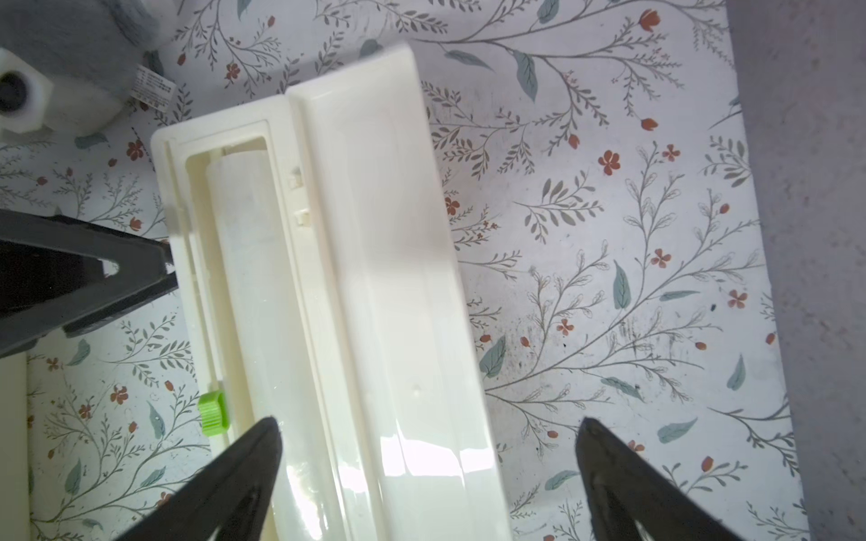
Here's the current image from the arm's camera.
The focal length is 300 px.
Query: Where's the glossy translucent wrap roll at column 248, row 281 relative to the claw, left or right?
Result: I'd say left.
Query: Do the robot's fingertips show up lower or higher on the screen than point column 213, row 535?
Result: The robot's fingertips are higher in the image.
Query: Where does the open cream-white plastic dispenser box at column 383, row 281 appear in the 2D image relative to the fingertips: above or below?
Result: In the 2D image, the open cream-white plastic dispenser box at column 383, row 281 is above the fingertips.
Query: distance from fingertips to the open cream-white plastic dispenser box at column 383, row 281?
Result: About 9.3 centimetres straight-line.
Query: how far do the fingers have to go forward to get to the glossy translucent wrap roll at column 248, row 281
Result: 10.1 centimetres more.
